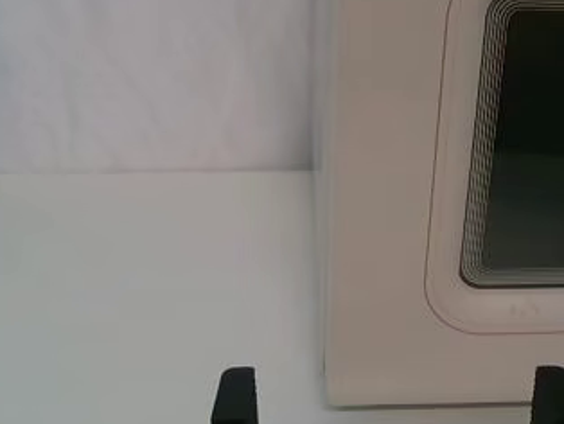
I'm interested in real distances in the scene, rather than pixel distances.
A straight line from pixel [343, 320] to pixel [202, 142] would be 30 cm long.
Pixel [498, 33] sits 24 cm from the camera.
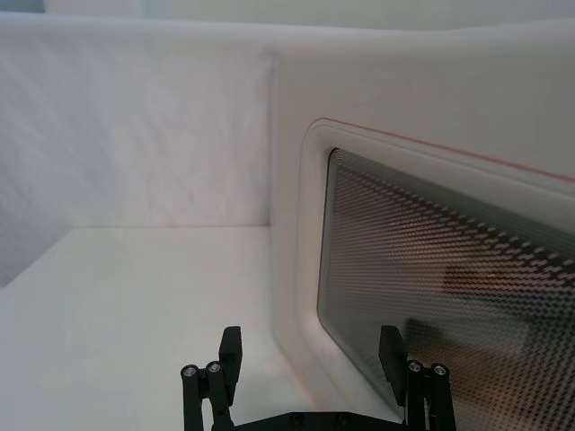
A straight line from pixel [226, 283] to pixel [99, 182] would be 26 cm long.
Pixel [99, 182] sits 53 cm from the camera.
